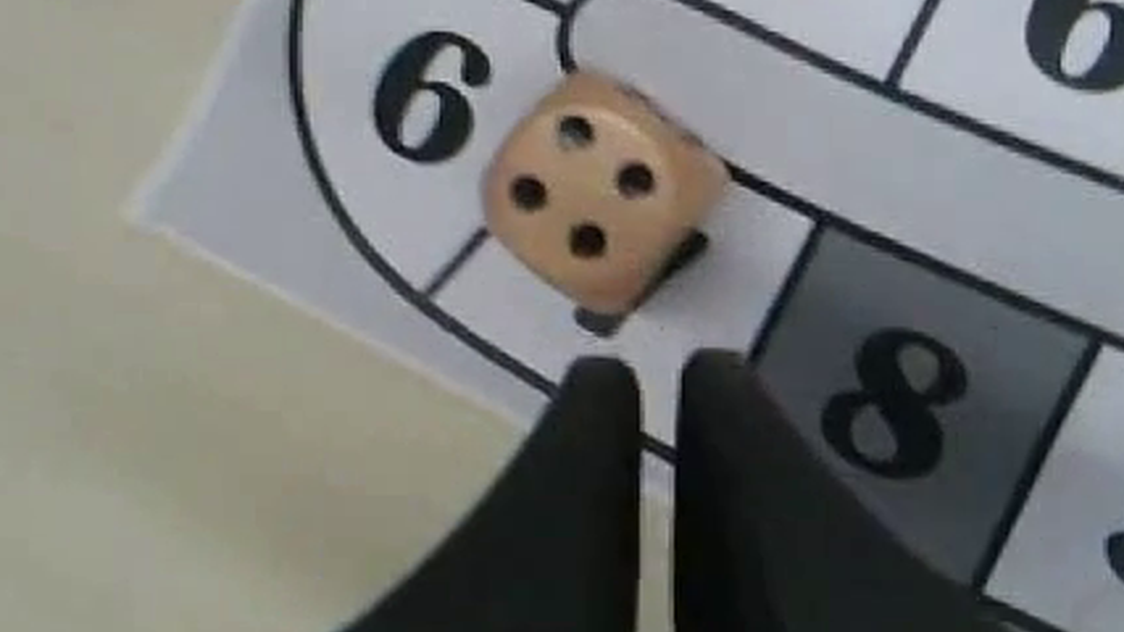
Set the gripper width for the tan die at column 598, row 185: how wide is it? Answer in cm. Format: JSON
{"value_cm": 3.0}
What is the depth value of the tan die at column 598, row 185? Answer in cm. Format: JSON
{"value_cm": 18.7}
